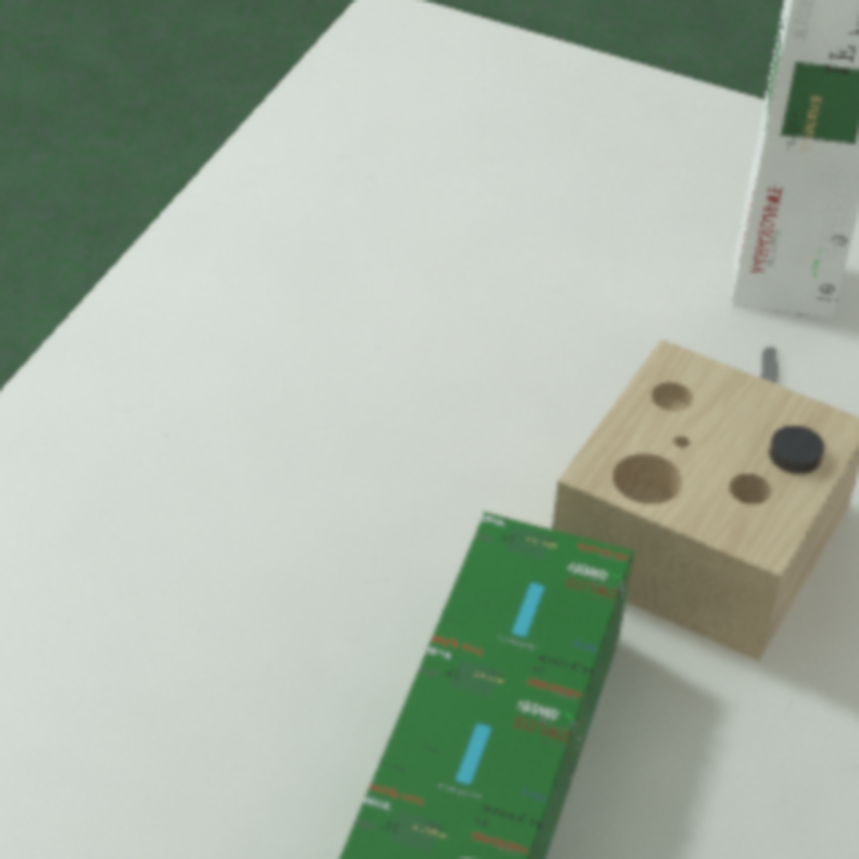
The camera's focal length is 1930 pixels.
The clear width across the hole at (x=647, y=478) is 1 inch.
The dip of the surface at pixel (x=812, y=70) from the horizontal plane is 90 deg.
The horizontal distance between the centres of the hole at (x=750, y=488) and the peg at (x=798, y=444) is 1 inch.
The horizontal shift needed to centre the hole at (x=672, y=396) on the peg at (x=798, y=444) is 2 inches.
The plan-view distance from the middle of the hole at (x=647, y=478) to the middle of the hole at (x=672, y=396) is 2 inches.
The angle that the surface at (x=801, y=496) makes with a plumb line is 90 deg.
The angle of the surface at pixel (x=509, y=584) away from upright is 90 deg.
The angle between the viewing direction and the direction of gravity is 44 deg.
